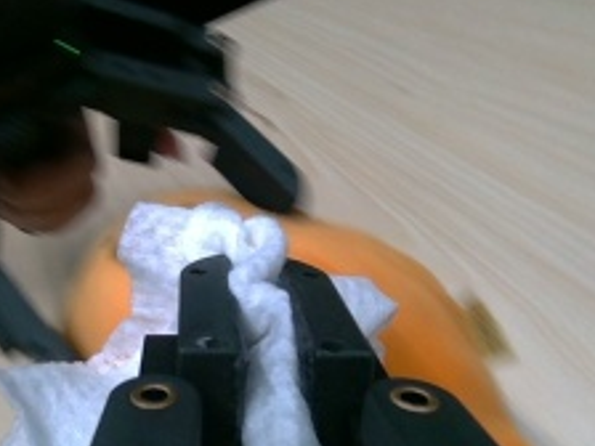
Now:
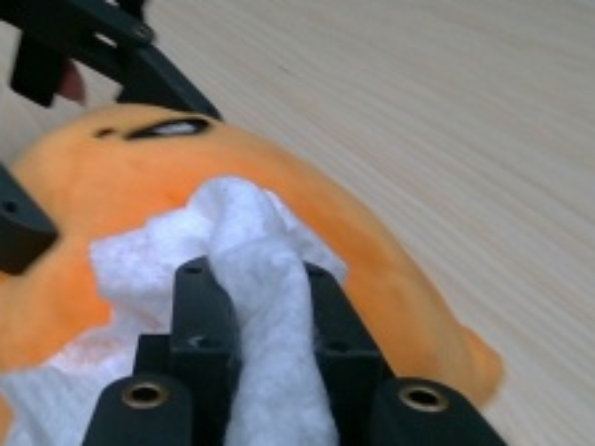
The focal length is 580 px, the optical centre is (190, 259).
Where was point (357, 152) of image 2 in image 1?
[487, 170]
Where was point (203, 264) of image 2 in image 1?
moved
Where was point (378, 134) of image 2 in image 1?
[510, 147]
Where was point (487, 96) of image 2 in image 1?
out of view
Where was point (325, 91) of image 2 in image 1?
[448, 108]
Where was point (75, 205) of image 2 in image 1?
hidden
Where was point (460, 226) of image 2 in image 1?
out of view
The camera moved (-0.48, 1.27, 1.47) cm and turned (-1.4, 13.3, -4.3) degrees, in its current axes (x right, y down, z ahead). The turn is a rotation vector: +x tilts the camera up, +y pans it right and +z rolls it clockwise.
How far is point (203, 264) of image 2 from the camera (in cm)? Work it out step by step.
Same point in image 1: it moved, so can't triangulate
Depth by eye ≈ 10.1 cm
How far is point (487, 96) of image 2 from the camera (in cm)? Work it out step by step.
Same point in image 1: out of view, so can't triangulate
Depth by eye ≈ 33.8 cm
